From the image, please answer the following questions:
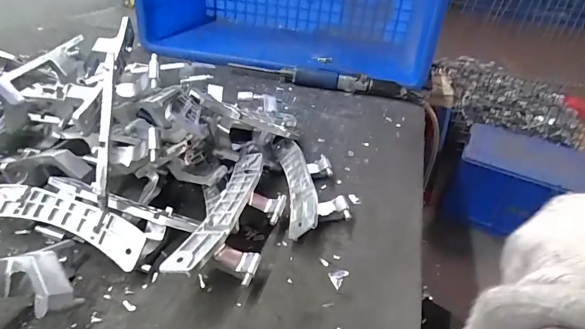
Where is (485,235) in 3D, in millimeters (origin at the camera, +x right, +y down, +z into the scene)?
(772, 284, 1537)

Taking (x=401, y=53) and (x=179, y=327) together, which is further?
(x=401, y=53)

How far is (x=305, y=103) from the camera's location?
621 millimetres

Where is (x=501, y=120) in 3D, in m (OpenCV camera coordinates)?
(1.107, -0.231, 2.038)

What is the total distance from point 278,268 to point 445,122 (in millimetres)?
1433

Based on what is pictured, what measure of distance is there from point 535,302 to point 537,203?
1.617m

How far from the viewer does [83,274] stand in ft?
1.005

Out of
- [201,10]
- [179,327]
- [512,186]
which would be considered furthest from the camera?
[512,186]

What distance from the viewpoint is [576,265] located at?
0.154 meters

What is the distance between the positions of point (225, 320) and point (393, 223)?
0.201 m

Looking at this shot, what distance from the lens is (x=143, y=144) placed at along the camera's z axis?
12.48 inches

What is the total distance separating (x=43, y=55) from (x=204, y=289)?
29.9cm

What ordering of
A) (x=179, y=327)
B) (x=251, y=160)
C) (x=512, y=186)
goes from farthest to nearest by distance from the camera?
1. (x=512, y=186)
2. (x=251, y=160)
3. (x=179, y=327)

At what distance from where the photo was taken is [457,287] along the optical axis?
1356 mm

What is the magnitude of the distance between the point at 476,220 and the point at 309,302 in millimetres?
1493

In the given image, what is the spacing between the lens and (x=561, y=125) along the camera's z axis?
2.097 metres

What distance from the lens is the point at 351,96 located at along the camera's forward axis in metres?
0.664

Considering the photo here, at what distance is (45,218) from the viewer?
318mm

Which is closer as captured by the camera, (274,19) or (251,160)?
(251,160)

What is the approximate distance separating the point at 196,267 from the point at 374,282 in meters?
0.152

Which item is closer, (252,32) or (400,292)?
(400,292)

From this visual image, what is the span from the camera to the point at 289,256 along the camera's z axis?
34.4 centimetres

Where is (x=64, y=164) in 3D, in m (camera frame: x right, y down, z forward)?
(-0.225, 0.000, 0.379)
